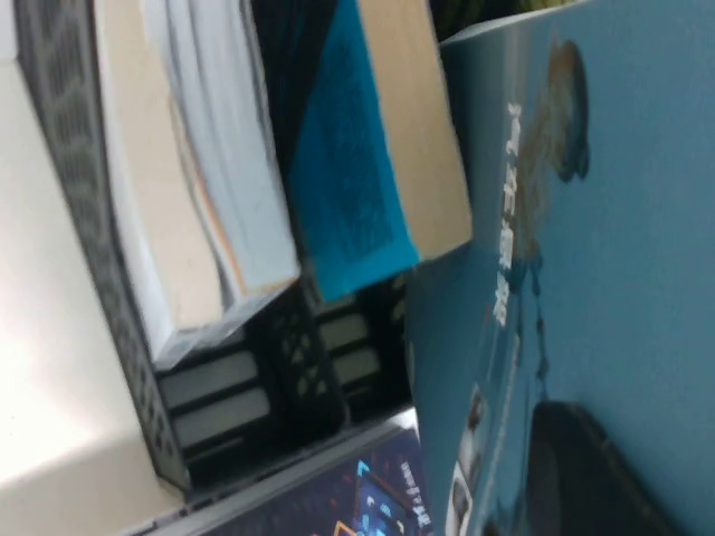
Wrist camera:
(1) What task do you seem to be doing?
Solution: Handling or sorting books in a basket
(2) Tell me the distance from the camera to the cover located at (603,223). Give it in cm.
Solution: 10 cm
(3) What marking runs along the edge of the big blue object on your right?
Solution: It has a line of white Chinese-style characters, with a brownish stained or printed patch beside them.
(4) What is the distance between the camera and point (513,375) in cm?
Solution: 14 cm
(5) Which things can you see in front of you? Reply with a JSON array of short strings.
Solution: ["large blue book or folder with white characters on it", "black slotted basket", "stack of books or boxes with white and tan sides", "bright blue and tan book or box", "dark printed cover with colourful line graphics", "white surface", "dark gripper part"]
(6) Guess how far point (40,374) is from the lens. Give it in cm.
Solution: 38 cm
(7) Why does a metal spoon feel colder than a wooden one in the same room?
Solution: Metal conducts heat away from your hand faster than wood does.
(8) Is point (575,266) in front of point (296,474), as seen from the camera? Reply YES or NO.
Solution: YES
